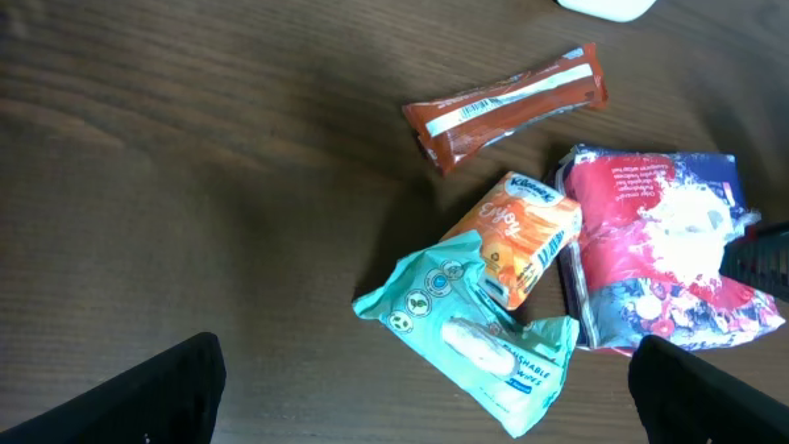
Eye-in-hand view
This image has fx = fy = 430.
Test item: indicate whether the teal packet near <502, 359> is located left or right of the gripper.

right

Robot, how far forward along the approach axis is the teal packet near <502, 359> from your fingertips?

8.7 cm

